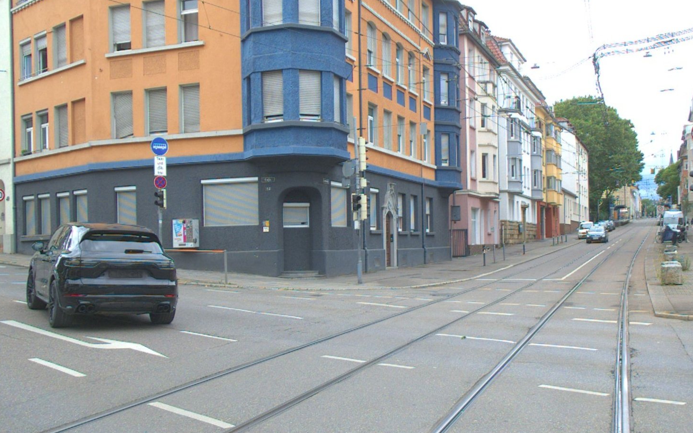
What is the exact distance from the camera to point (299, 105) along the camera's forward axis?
27.3m

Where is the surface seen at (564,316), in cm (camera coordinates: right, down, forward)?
(433, 189, 1512)

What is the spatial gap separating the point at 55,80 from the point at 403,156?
16.1 meters

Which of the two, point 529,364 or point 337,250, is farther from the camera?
point 337,250

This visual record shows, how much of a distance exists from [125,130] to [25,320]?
1859cm

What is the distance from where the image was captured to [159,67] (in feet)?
99.6

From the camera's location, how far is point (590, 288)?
2218 cm

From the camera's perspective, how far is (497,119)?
59.9 m

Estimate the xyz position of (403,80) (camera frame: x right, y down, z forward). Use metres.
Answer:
(2.87, -6.47, 38.58)

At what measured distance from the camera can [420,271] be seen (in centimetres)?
3293

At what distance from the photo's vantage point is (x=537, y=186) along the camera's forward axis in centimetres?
7509

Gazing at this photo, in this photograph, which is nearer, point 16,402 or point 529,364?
point 16,402

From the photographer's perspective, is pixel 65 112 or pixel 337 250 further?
pixel 65 112

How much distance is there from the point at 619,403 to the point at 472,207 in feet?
146

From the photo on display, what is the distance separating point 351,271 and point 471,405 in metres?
23.6

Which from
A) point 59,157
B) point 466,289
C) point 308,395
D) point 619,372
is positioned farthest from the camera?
point 59,157

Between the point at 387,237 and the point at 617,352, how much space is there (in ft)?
84.0

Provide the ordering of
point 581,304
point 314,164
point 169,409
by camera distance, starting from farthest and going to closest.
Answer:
point 314,164
point 581,304
point 169,409

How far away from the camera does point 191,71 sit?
29760 mm

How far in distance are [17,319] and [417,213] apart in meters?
28.2

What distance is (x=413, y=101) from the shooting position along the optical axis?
3980cm

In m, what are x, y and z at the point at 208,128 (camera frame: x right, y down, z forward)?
(-5.22, -3.17, 29.46)

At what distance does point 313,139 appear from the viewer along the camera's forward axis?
1081 inches
